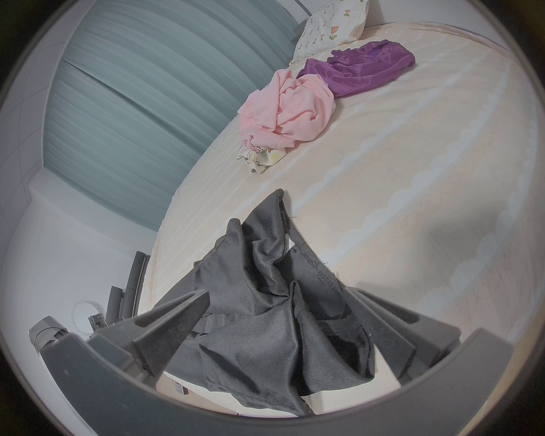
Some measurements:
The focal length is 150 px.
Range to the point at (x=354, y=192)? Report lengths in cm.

I'd say 13 cm.

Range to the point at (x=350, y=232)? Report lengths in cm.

I'd say 12 cm.

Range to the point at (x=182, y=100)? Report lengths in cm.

I'd say 102 cm.

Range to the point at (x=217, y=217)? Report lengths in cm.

I'd say 32 cm.

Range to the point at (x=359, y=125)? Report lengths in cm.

I'd say 16 cm.

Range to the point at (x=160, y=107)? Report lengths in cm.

I'd say 100 cm.

